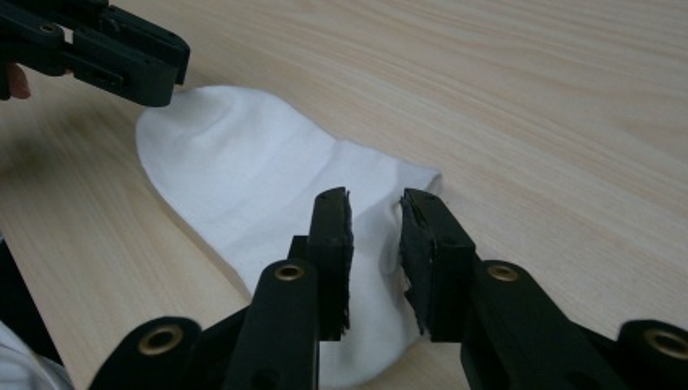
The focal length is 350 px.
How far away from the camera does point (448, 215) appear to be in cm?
8.7

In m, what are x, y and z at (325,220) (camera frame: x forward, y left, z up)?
(0.086, 0.004, -0.006)

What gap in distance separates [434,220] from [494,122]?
0.109 m

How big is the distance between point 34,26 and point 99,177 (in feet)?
0.297

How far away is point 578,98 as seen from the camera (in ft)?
0.553

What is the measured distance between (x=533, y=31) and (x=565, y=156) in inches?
3.34

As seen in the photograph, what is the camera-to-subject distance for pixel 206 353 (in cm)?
6.0

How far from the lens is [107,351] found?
15.3 cm

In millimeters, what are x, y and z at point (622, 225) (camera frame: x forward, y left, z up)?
(137, -109, -12)

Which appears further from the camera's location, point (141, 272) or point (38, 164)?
point (38, 164)

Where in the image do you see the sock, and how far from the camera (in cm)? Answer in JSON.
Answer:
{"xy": [244, 177], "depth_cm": 18.2}

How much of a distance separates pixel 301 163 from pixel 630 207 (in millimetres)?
143

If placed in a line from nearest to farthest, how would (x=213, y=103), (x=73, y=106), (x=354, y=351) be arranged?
(x=354, y=351) → (x=213, y=103) → (x=73, y=106)

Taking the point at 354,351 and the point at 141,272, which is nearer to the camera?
the point at 354,351

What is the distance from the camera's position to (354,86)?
20.2 cm

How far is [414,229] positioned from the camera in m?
0.089

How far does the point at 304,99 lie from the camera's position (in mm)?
205

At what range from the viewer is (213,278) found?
0.526ft
